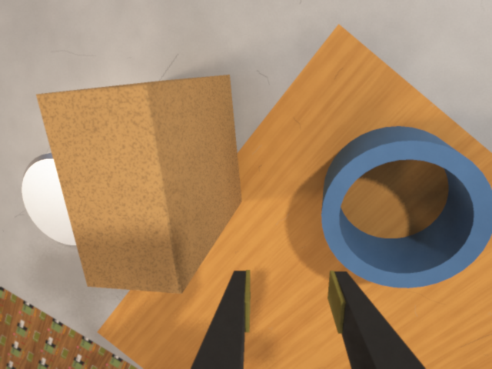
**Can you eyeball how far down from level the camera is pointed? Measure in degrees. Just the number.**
67

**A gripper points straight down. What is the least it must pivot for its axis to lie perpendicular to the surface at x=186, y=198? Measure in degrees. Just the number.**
90

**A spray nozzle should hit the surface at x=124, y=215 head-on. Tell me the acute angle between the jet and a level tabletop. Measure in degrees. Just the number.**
90

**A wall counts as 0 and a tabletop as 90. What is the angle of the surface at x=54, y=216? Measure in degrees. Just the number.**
90

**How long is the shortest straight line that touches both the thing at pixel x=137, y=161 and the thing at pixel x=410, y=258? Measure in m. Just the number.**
0.066

